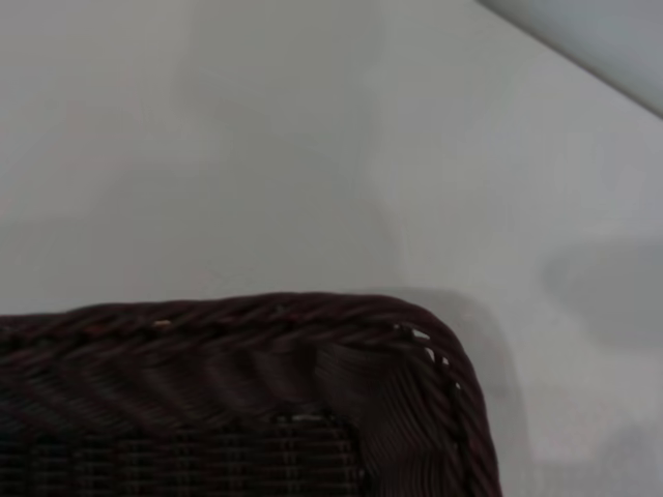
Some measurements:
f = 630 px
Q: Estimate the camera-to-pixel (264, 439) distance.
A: I'd estimate 32.7cm.
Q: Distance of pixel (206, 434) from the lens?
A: Depth: 32.7cm.
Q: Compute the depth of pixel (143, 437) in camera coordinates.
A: It's about 32.5cm away.
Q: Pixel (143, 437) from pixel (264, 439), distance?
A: It's about 6.2cm.
